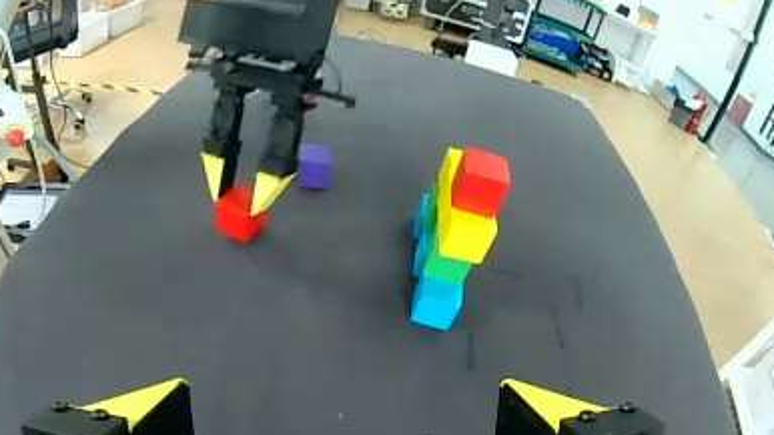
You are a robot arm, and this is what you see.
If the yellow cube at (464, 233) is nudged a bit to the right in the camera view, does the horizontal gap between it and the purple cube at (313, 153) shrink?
no
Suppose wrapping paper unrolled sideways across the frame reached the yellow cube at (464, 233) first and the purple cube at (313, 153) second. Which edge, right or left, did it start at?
right
